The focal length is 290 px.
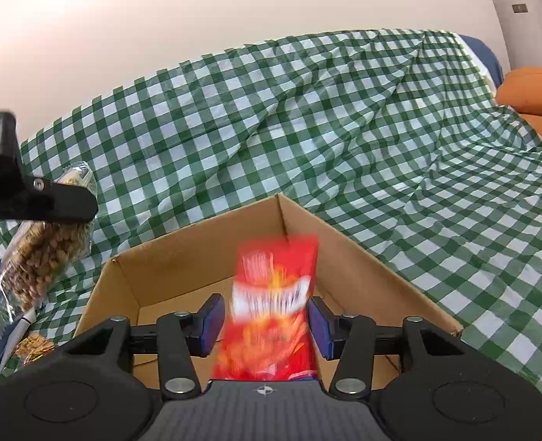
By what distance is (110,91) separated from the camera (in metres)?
0.590

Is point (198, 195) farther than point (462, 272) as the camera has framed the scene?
Yes

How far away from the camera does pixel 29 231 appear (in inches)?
3.96

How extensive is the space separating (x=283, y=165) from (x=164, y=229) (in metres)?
0.306

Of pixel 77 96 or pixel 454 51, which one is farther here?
pixel 454 51

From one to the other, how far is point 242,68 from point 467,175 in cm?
61.3

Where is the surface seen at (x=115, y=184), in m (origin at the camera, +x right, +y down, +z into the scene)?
(-0.355, -0.086, 0.592)

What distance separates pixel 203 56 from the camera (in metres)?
0.633

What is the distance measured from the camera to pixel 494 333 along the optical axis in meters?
0.228

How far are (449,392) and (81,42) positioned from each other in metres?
0.964

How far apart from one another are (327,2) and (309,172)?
1.992ft

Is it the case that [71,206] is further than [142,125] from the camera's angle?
No

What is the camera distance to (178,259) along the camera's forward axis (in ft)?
1.339

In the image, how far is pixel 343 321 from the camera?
0.096m

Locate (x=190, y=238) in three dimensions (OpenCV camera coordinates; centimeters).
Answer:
(-11.5, 2.5, 40.3)

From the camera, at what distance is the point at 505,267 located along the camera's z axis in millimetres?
304

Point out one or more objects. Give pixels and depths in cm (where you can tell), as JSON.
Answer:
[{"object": "red pack", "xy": [272, 307]}, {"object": "open box", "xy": [350, 253], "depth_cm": 25.1}, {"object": "checked cloth", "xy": [346, 129], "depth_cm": 67.2}]

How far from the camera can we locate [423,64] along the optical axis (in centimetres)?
75.1
